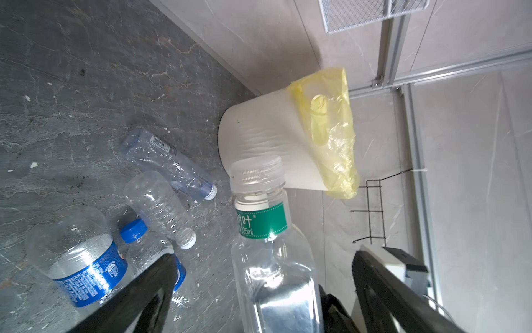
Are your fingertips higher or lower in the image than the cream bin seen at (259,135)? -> Lower
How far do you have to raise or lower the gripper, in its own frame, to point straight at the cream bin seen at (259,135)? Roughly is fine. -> 2 inches down
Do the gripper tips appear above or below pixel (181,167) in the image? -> Below
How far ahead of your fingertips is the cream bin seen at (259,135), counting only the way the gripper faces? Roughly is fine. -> Approximately 13 inches
